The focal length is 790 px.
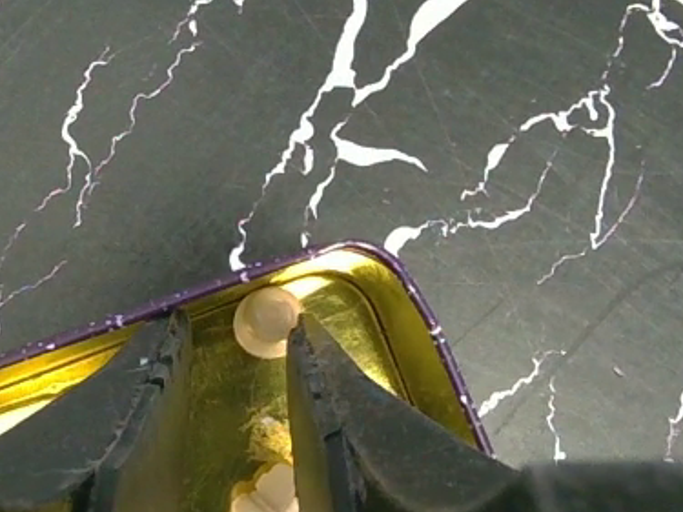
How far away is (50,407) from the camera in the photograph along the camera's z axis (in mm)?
93

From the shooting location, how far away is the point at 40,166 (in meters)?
0.184

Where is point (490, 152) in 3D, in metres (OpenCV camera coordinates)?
(0.036, -0.026, 0.199)

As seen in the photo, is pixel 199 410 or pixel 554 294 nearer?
pixel 199 410

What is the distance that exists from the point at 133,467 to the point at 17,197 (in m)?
0.123

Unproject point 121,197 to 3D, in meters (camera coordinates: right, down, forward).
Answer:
(-0.053, -0.014, 0.185)

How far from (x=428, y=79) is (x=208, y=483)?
111mm

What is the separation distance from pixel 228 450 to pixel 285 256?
1.84 inches

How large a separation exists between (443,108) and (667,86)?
0.058 meters

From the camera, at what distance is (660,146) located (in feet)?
0.672

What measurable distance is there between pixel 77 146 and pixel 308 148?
0.057m

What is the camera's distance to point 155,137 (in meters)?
0.189

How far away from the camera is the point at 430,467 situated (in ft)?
0.255

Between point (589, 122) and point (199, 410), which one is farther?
point (589, 122)

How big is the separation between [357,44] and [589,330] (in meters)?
0.089

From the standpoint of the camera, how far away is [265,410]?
0.178 m

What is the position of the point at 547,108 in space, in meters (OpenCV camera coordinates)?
(0.051, -0.037, 0.203)

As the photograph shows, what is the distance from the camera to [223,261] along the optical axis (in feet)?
0.612

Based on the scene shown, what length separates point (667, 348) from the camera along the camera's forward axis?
19.7cm

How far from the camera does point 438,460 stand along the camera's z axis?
0.265 ft

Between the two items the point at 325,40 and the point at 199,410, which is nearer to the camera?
the point at 199,410
